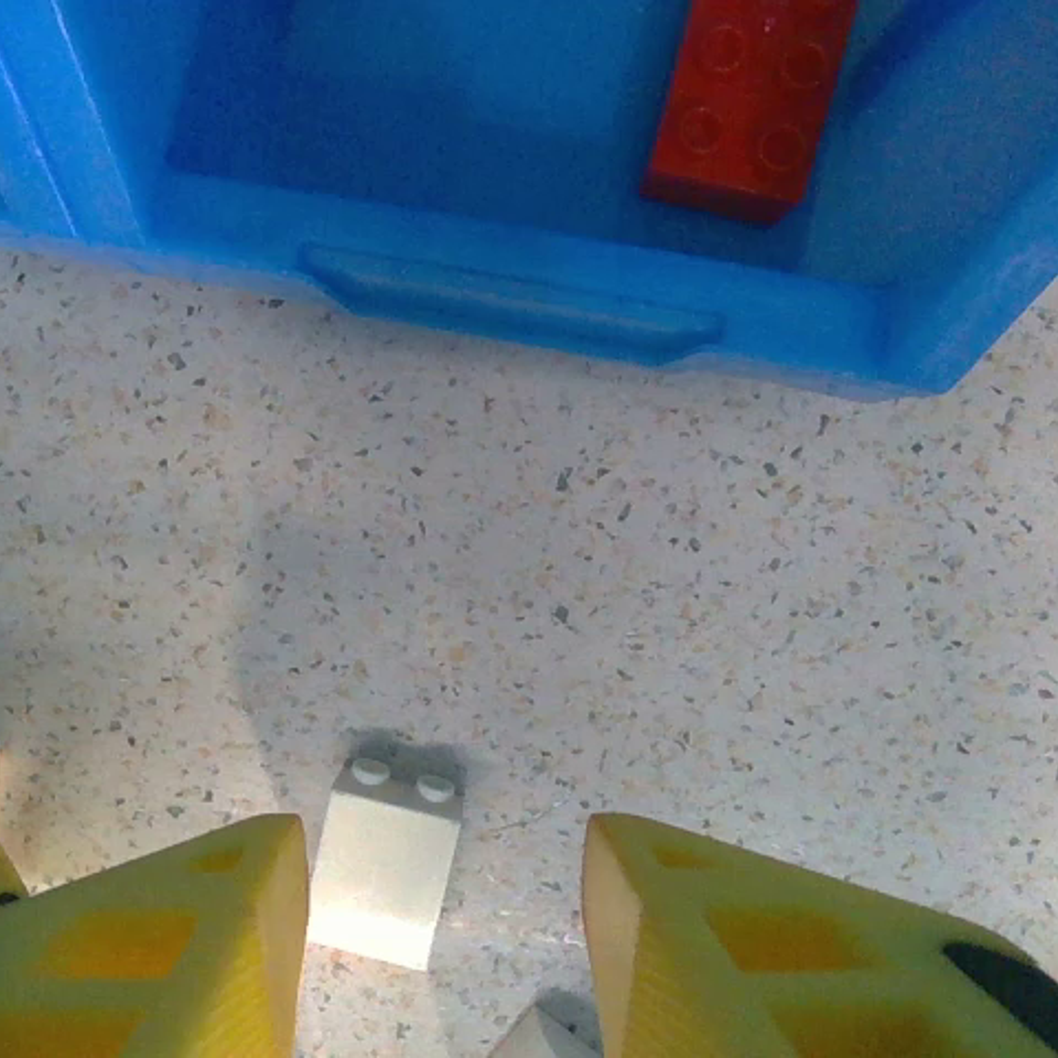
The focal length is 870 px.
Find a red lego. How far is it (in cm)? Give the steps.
Location: (759, 60)
Opposite edges: (674, 78), (825, 118)
Span in the image = √((825 − 674)² + (118 − 78)²) = 156 px
Actual span ≈ 3.1 cm
Depth = focal length × actual span ÷ span in the image = 870 × 3.1 ÷ 156 = 17.3 cm
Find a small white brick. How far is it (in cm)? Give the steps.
Location: (386, 854)
Opposite edges: (361, 953), (403, 780)
Span in the image = √((403 − 361)² + (953 − 780)²) = 178 px
Actual span ≈ 4.2 cm
Depth = focal length × actual span ÷ span in the image = 870 × 4.2 ÷ 178 = 20.5 cm
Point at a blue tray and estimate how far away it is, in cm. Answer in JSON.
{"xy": [406, 159], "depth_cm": 19.9}
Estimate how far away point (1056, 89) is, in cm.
10.6
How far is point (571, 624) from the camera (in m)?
0.21
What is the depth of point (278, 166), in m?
0.20
